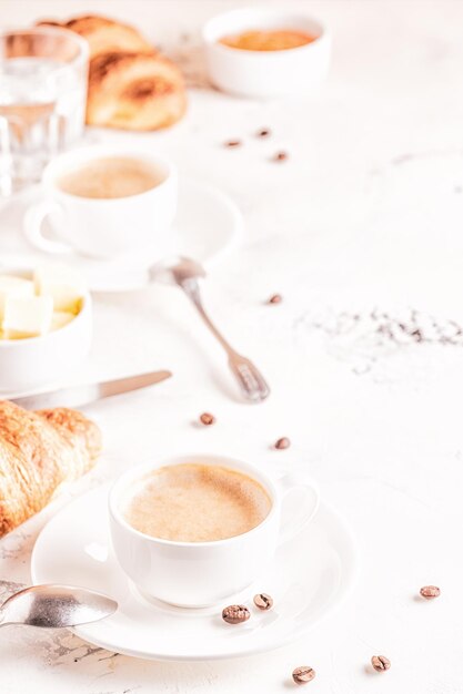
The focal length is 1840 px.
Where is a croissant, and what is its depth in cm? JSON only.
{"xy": [128, 78], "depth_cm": 133.1}
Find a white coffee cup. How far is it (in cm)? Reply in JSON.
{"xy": [213, 557], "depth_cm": 81.3}
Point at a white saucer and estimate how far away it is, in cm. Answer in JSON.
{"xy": [195, 631], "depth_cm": 82.3}
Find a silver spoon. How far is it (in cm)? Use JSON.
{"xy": [192, 291], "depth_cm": 109.4}
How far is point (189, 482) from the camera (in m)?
0.858
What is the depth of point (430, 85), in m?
1.418
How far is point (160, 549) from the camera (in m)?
0.812
